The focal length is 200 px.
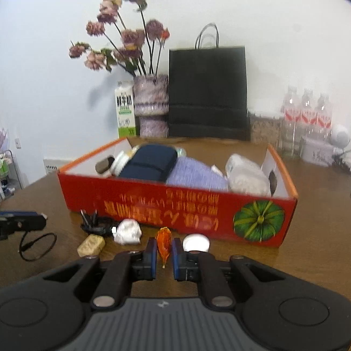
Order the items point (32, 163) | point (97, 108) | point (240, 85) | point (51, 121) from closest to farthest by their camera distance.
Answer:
point (240, 85) → point (97, 108) → point (51, 121) → point (32, 163)

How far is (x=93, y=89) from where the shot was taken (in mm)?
851

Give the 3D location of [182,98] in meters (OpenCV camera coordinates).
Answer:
(0.025, -0.251, 0.621)

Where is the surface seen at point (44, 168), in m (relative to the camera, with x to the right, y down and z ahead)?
(-0.944, -0.067, 1.230)

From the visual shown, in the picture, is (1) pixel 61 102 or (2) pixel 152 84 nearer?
(2) pixel 152 84

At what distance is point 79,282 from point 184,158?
30.1cm

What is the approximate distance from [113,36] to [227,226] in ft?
2.938

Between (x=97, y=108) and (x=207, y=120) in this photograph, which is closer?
(x=207, y=120)

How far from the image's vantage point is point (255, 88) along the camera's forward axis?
61.7 cm

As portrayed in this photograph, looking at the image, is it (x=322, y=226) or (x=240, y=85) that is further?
(x=240, y=85)

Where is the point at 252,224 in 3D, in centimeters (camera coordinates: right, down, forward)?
(8.7, 5.3, 20.9)

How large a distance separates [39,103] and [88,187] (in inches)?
45.68

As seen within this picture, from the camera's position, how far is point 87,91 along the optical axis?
865 mm

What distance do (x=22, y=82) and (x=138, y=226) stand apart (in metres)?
1.471

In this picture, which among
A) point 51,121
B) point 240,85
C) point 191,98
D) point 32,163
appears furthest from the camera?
point 32,163

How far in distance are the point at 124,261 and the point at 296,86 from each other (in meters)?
0.737

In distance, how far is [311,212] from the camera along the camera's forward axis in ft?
0.919

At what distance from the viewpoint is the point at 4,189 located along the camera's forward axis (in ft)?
4.475

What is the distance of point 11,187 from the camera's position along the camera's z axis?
1.426 meters

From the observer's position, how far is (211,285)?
6.3 centimetres

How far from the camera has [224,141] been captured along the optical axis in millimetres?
407

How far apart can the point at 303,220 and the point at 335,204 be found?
4.58 inches

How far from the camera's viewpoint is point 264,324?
39 millimetres
